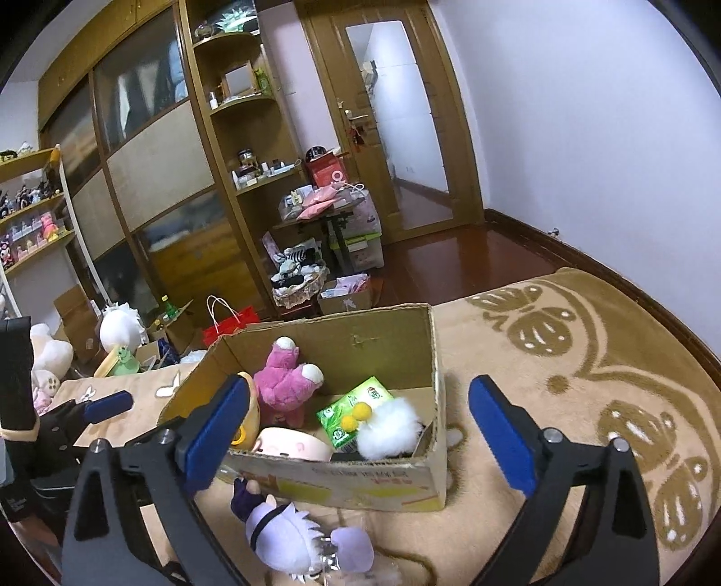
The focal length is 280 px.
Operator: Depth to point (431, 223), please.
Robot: I'd say 199.0 centimeters.
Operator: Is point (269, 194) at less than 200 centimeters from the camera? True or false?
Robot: True
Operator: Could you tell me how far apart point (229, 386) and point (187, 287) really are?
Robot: About 163.4 centimeters.
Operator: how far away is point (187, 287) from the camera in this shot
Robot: Estimated at 141.2 centimeters.
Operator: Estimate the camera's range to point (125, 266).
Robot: I'd say 131.9 centimeters.
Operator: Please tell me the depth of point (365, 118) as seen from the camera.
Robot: About 153.9 centimeters from the camera.
